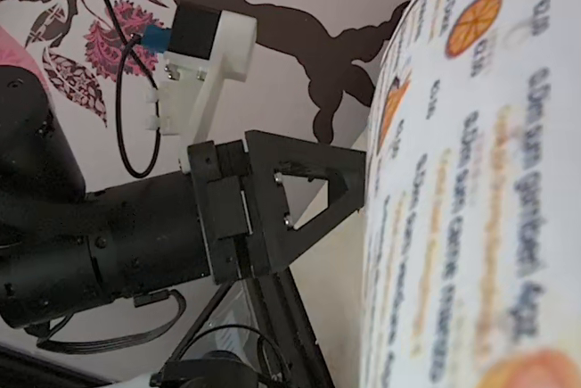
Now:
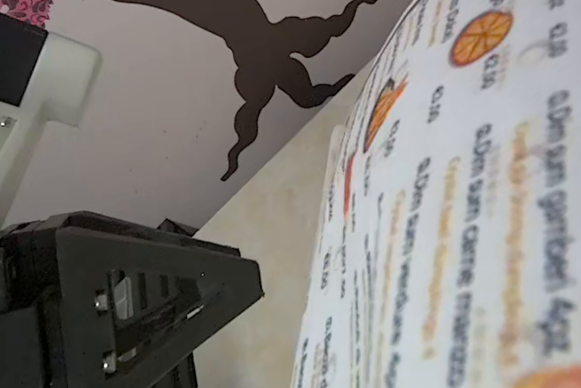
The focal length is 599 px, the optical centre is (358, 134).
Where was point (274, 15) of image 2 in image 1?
[333, 30]
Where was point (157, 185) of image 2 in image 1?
hidden
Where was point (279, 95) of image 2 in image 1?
[347, 99]
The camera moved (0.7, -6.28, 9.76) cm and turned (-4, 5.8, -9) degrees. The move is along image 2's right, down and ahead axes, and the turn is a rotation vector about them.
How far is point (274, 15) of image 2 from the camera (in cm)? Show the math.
Match in image 1: (333, 30)
Lens distortion: small, but non-square pixels can throw off triangulation
Estimated depth ~ 60.7 cm
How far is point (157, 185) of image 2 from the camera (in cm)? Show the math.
Match in image 1: hidden, so can't triangulate
Estimated depth ~ 65.5 cm
